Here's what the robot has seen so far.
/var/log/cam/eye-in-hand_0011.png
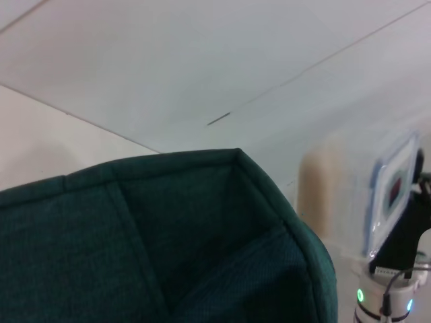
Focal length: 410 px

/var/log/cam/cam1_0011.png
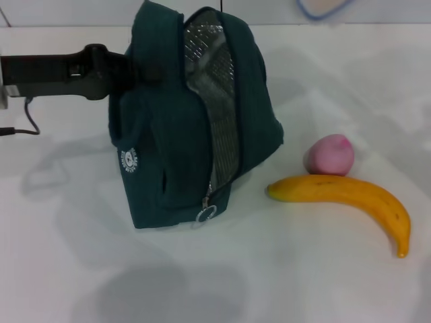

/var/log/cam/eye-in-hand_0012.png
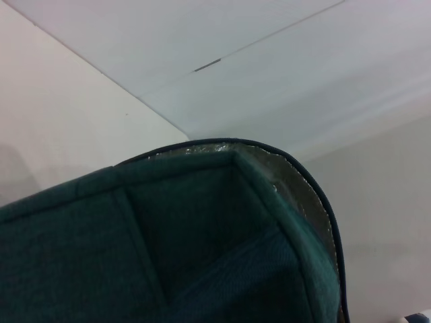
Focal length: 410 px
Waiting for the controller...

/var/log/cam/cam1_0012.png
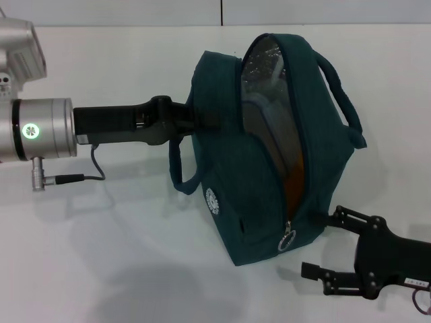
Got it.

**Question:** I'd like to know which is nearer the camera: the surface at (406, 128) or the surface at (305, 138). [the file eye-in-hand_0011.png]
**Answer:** Looks like the surface at (305, 138).

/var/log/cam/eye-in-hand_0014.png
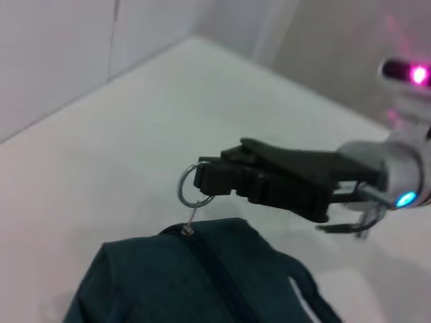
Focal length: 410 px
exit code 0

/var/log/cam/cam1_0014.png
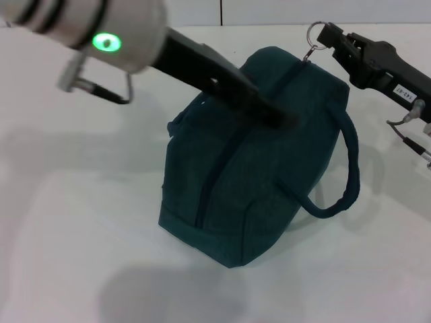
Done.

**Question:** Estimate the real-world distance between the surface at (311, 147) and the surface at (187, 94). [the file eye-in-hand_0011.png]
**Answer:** roughly 53 cm

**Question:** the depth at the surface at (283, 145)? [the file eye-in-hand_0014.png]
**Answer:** Looks like 63 cm.

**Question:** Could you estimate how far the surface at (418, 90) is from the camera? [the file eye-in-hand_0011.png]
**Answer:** Close to 90 cm.

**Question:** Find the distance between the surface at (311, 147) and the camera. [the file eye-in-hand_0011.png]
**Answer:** Its depth is about 101 cm.

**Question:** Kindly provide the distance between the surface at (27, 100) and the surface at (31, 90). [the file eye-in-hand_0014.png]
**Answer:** I get 1 cm.

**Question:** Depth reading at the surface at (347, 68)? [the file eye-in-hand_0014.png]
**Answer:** Depth: 129 cm.

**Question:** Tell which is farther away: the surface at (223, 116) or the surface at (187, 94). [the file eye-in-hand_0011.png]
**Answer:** It would be the surface at (223, 116).

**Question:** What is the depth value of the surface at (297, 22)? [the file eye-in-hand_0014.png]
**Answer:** It's roughly 131 cm from the lens.

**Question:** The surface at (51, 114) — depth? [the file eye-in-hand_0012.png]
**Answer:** Looks like 40 cm.

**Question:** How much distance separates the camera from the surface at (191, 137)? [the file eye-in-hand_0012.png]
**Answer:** Around 89 cm.

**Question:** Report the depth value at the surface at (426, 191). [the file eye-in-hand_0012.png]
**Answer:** I'd estimate 139 cm.

